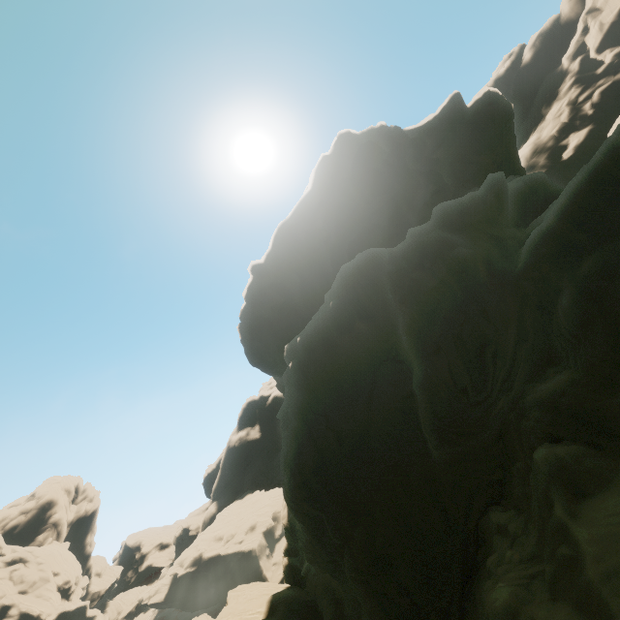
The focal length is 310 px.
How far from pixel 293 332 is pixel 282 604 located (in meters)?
26.4

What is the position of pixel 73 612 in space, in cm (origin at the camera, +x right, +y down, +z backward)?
(-4295, 5490, -5622)

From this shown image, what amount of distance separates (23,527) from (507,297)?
116602mm

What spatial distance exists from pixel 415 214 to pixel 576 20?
79.2 meters

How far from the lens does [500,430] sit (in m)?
15.0

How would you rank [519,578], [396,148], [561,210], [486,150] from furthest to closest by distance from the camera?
[486,150]
[396,148]
[561,210]
[519,578]

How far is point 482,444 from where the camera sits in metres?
14.6

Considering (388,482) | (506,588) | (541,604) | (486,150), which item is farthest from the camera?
(486,150)

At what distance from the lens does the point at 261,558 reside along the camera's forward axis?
6122cm

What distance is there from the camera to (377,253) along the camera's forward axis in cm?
1847

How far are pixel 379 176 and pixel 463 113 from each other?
16609 mm

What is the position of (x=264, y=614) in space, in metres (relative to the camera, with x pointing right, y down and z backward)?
(-3.59, 24.26, -24.69)

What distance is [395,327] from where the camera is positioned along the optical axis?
1705 centimetres

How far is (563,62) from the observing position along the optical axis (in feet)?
226

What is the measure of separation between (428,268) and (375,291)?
2.95m

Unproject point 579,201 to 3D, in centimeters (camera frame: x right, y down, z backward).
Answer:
(1077, -435, -1238)

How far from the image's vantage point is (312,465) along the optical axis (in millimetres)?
15969

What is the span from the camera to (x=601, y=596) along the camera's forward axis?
6.96 meters

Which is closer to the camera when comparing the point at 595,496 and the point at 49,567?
the point at 595,496

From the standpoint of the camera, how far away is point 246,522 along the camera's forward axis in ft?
231

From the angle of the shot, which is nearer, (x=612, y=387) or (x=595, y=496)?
(x=595, y=496)

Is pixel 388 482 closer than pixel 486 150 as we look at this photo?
Yes

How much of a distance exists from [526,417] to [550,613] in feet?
22.9
